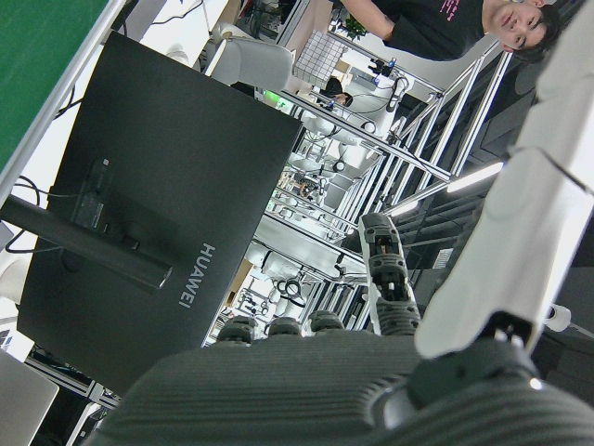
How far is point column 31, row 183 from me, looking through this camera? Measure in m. Approximately 0.658 m.
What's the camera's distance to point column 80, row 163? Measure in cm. Depth: 64.4 cm.
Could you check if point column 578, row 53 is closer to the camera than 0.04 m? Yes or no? No
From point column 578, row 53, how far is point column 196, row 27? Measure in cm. Best guess: 124.2 cm.
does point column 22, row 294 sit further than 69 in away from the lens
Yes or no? No
